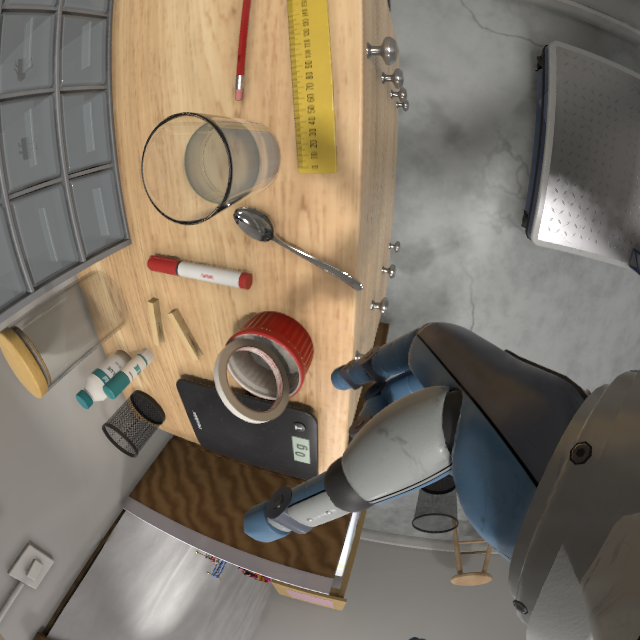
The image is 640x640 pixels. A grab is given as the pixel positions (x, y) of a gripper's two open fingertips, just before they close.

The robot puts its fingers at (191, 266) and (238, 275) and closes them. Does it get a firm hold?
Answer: No

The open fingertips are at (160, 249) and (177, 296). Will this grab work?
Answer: No

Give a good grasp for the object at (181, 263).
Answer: [[196, 252], [198, 283]]

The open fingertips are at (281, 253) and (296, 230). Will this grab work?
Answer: Yes

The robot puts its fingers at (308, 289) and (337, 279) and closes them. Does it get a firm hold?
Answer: No

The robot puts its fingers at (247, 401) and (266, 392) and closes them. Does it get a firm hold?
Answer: Yes

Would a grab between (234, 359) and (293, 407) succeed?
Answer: No

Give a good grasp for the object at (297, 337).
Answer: [[240, 394], [256, 381]]

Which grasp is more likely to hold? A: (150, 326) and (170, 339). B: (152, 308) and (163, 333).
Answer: A

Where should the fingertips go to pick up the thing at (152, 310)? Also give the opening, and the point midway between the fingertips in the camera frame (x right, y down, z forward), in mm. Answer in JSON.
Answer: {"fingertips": [[147, 315], [169, 327]], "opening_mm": 40, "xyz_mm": [-219, 2, 402]}

